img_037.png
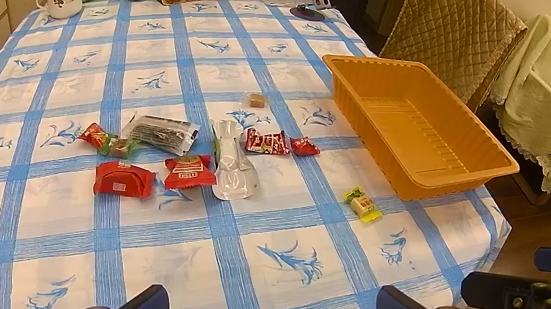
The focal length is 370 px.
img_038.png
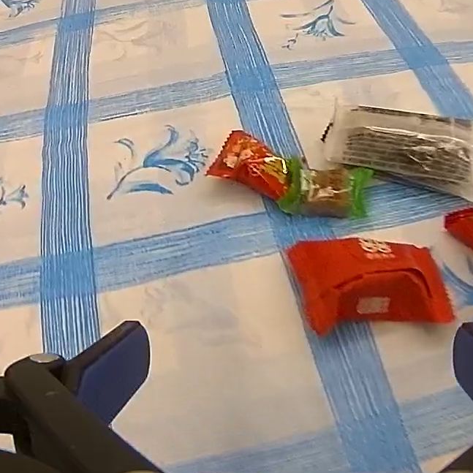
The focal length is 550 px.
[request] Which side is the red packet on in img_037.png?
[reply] left
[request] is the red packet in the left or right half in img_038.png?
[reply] right
